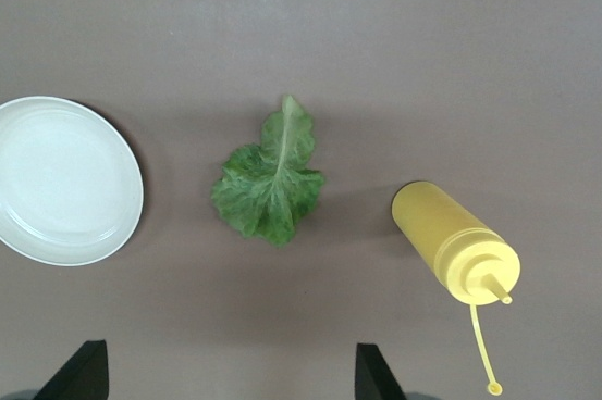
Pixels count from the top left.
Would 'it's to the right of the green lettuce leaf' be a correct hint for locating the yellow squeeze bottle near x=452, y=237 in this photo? Yes.
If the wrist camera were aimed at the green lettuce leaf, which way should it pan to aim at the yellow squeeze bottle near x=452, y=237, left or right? Right.
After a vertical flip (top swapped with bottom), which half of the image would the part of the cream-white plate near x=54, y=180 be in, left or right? Left.
